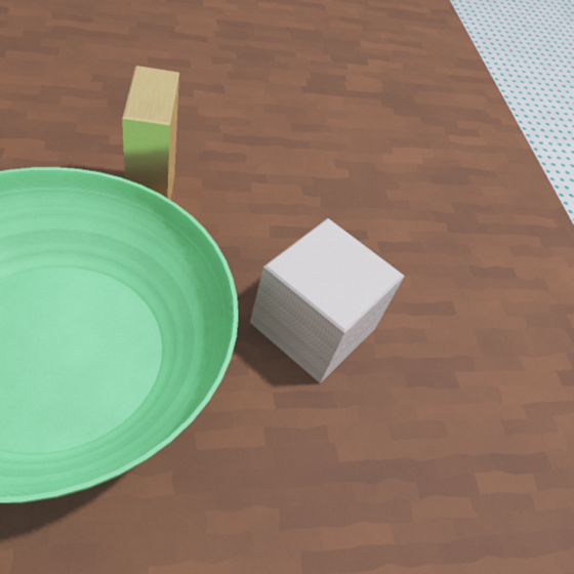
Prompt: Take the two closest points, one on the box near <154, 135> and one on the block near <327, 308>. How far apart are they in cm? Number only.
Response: 7.8

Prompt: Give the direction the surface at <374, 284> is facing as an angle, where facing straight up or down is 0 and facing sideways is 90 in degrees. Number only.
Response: 0

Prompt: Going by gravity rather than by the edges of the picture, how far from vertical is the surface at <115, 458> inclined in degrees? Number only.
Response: 41

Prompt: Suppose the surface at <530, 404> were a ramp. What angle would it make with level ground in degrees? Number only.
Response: 0

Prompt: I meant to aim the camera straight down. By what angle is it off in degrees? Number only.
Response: 39

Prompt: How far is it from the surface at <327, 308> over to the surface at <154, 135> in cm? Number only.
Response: 12.0

